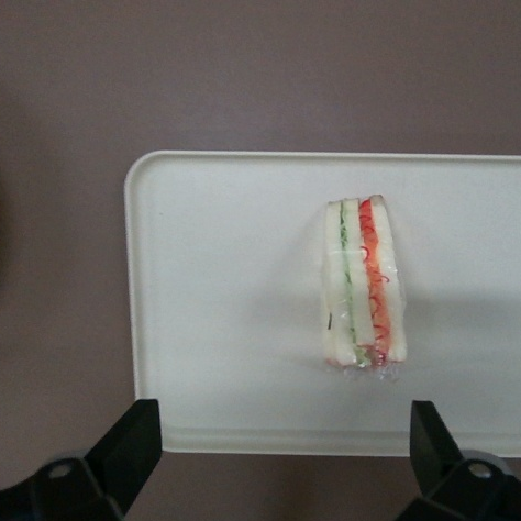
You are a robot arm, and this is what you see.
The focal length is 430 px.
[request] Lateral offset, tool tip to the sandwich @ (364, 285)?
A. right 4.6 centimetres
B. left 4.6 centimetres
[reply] A. right 4.6 centimetres
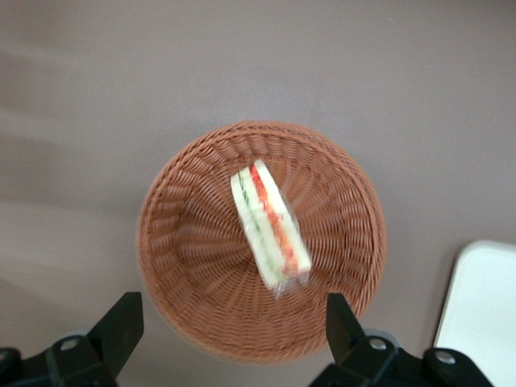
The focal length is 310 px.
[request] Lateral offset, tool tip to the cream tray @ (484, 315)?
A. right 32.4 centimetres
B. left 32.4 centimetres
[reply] A. right 32.4 centimetres
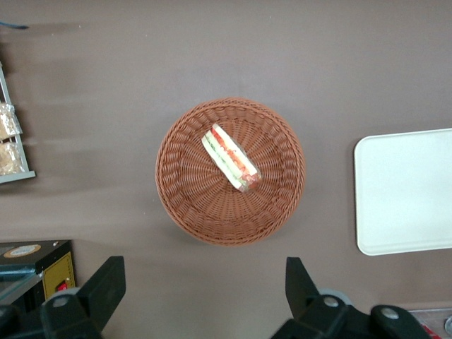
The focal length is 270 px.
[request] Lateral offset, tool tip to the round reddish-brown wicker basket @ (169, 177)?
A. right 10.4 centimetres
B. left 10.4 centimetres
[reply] B. left 10.4 centimetres
